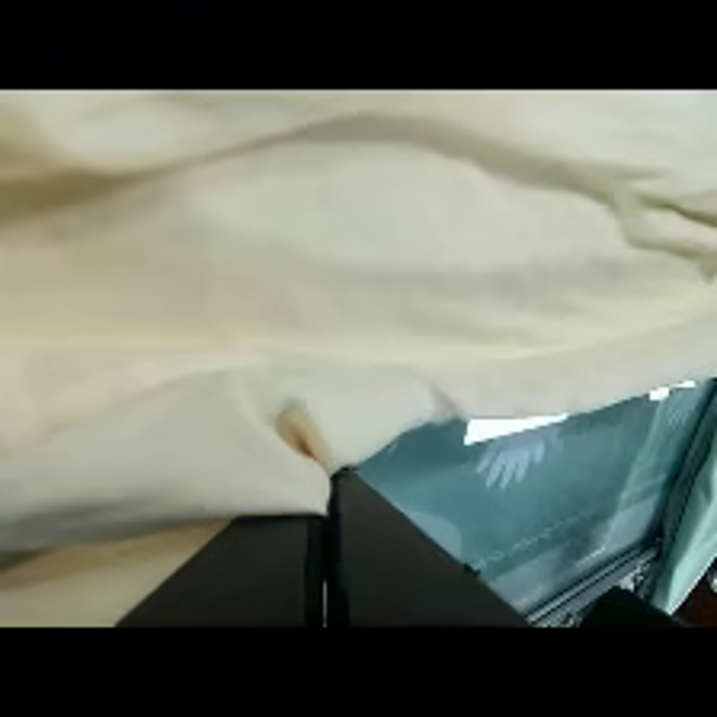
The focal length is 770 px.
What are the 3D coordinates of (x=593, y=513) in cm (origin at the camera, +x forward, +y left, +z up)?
(58.5, -19.7, -10.9)

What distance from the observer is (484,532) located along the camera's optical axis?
45.3 centimetres

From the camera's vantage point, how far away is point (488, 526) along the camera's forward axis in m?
0.452

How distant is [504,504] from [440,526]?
0.230 ft

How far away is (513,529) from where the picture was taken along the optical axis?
1.585ft

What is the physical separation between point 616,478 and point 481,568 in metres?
0.186

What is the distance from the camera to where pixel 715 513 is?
0.720 metres

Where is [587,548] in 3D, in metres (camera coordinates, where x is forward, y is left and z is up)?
(0.602, -0.198, -0.140)

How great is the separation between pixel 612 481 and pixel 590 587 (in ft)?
0.326

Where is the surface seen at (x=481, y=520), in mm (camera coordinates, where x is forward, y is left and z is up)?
(443, -85, -86)

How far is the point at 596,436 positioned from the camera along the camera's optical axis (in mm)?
530

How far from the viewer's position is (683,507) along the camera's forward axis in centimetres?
72.1

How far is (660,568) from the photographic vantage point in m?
0.737

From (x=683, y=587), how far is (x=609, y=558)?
0.165 meters

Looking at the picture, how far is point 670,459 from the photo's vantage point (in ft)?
2.245

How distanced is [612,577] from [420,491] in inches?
14.33

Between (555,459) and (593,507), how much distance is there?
111 millimetres

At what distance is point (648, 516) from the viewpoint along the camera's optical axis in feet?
2.284
